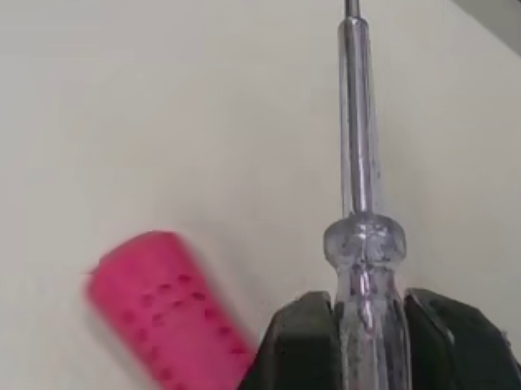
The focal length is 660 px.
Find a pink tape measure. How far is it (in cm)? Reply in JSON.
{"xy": [151, 290], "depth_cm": 13.3}
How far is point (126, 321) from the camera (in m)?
0.133
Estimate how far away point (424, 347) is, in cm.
8.1
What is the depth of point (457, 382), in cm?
7.0
